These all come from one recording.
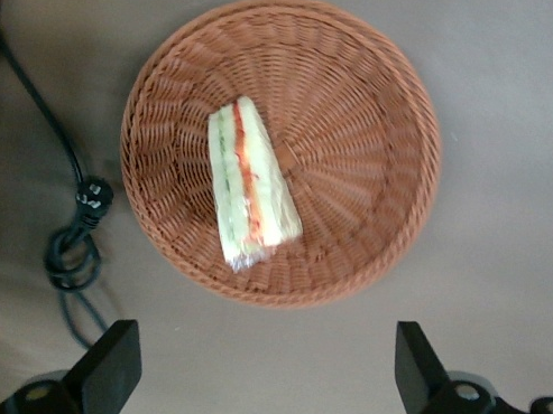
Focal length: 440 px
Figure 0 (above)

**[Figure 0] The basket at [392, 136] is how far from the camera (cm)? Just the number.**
41.3

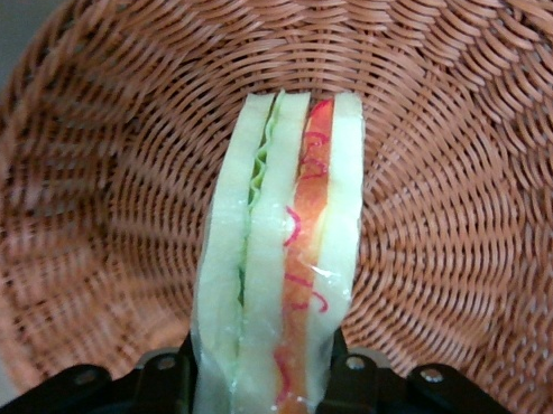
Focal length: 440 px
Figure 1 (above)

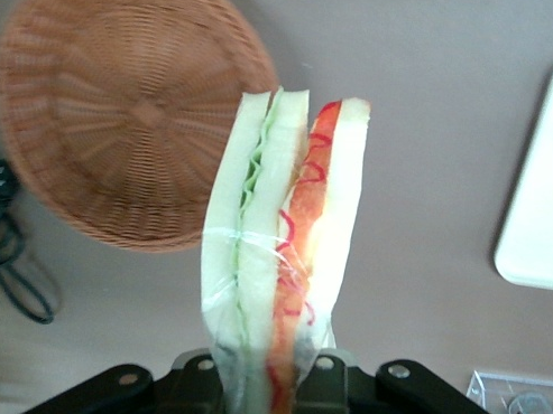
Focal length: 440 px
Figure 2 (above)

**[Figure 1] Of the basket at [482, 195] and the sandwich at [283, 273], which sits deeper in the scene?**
basket

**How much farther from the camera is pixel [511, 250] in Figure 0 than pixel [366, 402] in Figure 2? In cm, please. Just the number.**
35.1

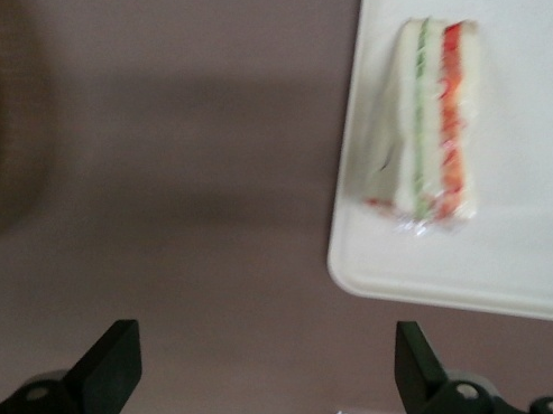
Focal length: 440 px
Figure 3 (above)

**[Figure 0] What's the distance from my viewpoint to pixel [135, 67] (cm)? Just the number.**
43.3

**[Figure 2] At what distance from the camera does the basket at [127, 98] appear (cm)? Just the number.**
46.9

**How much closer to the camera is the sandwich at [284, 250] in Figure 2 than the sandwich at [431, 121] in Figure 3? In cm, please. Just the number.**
13.4

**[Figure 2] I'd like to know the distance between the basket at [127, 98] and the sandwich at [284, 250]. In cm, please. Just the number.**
39.3

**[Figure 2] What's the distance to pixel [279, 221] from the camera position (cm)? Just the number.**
13.7

